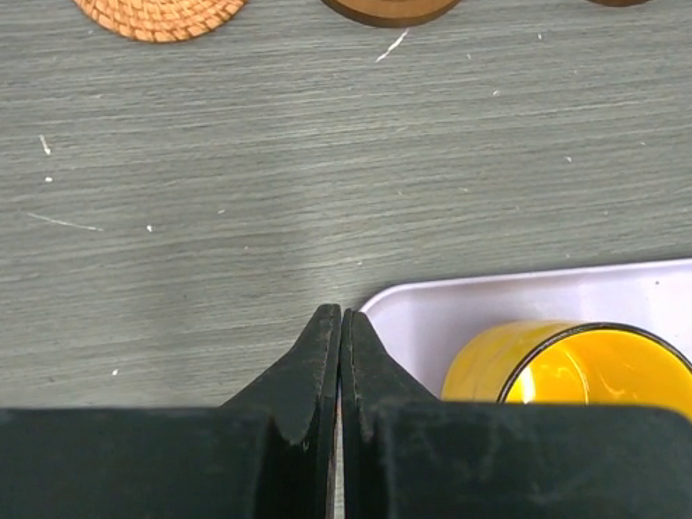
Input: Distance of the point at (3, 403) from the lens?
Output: 26.1 cm
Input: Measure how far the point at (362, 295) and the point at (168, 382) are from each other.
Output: 10.5 cm
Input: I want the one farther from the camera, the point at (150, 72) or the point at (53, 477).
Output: The point at (150, 72)
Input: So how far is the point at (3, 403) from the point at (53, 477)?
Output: 27.8 cm
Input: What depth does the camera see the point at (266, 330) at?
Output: 27.5 cm
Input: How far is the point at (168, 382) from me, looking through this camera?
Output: 26.8 cm
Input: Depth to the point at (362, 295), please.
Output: 28.1 cm
